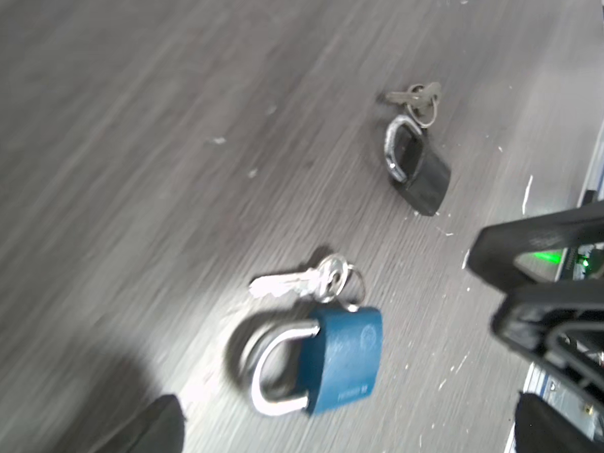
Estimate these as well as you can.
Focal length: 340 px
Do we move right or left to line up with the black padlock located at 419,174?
Right.
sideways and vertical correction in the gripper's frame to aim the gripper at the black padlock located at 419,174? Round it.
Right by 4cm, up by 3cm.
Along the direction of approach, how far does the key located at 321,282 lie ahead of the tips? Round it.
5cm.
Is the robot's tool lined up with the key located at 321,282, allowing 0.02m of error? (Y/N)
Y.
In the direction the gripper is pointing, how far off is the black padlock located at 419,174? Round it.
9cm.
